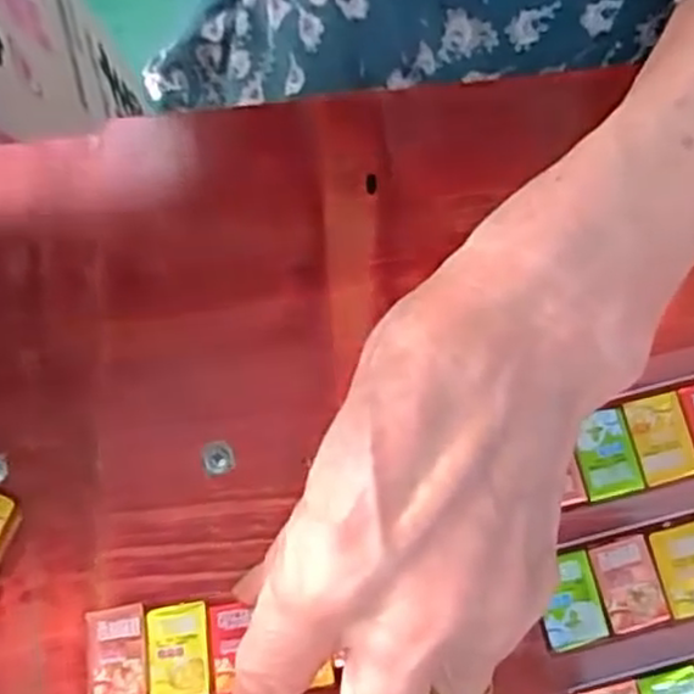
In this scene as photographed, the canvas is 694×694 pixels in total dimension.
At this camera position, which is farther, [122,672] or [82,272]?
[82,272]

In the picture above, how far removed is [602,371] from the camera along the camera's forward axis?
0.191 metres

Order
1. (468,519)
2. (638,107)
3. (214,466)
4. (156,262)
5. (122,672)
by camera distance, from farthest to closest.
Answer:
(156,262) > (214,466) > (122,672) > (638,107) > (468,519)

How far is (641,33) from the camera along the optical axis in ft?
0.947

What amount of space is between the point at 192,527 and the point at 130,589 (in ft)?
0.079

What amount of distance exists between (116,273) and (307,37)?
0.358 ft

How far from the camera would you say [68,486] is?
266 millimetres

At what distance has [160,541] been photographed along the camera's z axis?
0.254 meters

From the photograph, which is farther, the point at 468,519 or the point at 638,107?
the point at 638,107

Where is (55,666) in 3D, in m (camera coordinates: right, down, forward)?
(-0.081, 0.091, 0.244)

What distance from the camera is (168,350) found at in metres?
0.274

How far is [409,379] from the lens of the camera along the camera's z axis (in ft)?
0.604

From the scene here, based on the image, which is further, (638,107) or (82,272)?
(82,272)

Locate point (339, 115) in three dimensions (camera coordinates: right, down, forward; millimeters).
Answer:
(0, -73, 290)

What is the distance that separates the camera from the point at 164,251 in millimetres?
286

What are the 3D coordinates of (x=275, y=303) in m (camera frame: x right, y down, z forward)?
(-0.020, -0.012, 0.271)

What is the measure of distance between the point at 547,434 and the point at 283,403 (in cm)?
9.7

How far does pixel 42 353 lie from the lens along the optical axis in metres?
0.283

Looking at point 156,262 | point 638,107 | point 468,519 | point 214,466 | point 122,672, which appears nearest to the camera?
point 468,519

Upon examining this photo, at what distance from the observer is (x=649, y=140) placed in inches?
8.00

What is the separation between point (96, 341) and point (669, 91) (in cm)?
18.2
